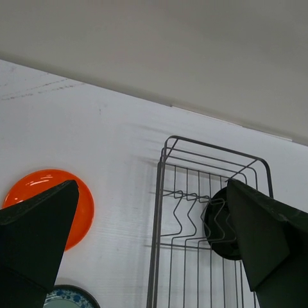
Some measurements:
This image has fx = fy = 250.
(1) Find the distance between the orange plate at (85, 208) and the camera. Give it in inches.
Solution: 18.9 in or so.
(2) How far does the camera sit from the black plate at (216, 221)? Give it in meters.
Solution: Approximately 0.539 m.
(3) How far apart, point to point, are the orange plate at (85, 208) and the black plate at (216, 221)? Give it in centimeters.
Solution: Looks like 27.7 cm.
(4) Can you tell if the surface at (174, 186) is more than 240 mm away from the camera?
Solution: Yes
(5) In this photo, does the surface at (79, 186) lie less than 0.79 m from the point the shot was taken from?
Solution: Yes
